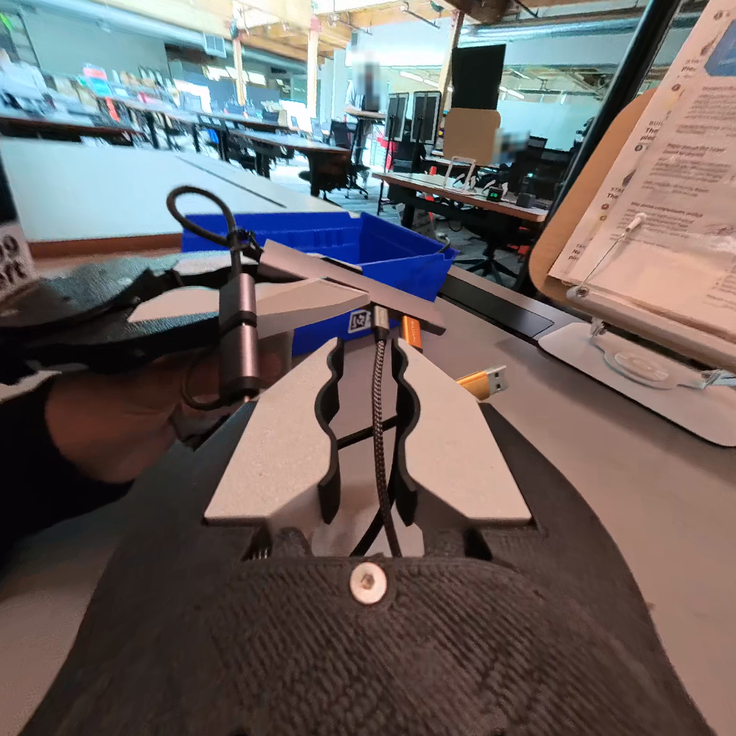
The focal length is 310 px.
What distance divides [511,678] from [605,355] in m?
0.507

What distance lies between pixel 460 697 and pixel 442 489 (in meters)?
0.033

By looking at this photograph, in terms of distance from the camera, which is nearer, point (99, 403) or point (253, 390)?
point (253, 390)

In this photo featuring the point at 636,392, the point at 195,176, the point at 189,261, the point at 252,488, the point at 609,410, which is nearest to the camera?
the point at 252,488

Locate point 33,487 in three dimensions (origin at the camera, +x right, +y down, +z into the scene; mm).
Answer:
(-155, 55, 143)

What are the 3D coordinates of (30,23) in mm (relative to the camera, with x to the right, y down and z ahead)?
(-4445, -4526, 4062)

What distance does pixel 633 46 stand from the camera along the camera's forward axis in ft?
1.786

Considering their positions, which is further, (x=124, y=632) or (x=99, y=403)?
(x=99, y=403)

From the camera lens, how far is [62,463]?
14.3 cm

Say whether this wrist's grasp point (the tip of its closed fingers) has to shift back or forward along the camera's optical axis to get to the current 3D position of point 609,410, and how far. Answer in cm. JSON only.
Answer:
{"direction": "forward", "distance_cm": 19.6}

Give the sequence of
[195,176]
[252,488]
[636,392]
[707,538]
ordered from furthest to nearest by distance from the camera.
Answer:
[195,176]
[636,392]
[707,538]
[252,488]

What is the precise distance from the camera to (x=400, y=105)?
2512 millimetres

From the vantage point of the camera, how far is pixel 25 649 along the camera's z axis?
0.467 feet

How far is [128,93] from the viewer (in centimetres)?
454.7

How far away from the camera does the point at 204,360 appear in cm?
14.9

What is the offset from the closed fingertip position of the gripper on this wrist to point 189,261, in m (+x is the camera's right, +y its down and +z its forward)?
(-0.099, -0.045, 0.019)

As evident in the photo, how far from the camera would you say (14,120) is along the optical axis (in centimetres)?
172.8

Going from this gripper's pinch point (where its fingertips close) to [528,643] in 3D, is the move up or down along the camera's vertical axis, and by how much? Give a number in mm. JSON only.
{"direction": "down", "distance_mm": 53}

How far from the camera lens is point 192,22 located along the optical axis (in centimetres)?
485.0

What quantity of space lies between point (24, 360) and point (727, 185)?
1.722ft

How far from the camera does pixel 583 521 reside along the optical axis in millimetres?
62

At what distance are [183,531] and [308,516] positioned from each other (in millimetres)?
25

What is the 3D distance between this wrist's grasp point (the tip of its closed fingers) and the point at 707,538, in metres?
0.311

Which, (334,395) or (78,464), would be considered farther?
(78,464)

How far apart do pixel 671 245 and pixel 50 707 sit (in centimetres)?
46.2

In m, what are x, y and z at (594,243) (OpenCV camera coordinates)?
(0.247, -0.135, 0.336)

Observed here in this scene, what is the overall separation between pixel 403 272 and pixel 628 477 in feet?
0.973
